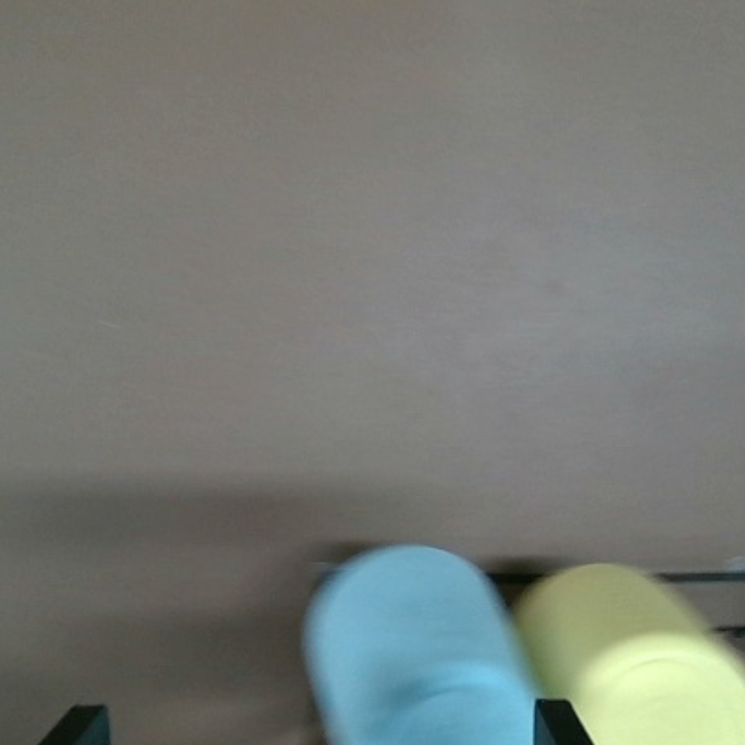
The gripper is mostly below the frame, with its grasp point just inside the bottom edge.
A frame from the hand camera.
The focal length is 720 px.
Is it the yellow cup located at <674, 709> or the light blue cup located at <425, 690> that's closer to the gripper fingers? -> The light blue cup.
